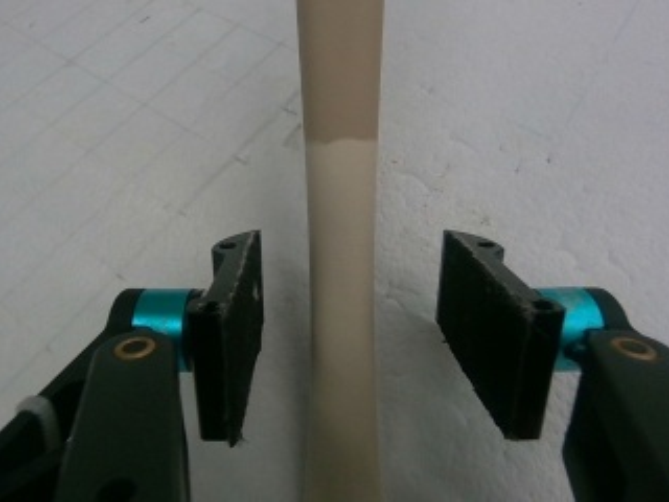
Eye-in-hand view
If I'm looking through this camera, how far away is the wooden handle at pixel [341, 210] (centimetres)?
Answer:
9.0 cm
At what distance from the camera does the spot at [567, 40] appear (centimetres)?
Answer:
15.9 cm
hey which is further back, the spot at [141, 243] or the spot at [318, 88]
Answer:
the spot at [141, 243]
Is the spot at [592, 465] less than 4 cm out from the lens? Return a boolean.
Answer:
false
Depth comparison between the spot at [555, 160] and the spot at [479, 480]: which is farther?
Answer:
the spot at [555, 160]
